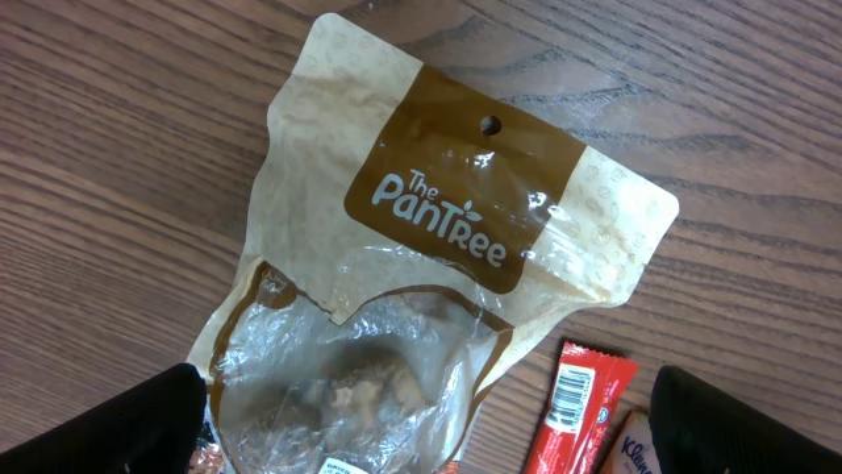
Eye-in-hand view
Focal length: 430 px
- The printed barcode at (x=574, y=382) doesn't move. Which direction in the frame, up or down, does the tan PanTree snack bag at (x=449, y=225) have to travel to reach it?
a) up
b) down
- b)
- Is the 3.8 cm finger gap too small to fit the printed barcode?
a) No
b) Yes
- a)
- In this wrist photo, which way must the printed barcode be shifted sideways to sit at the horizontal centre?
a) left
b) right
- a)
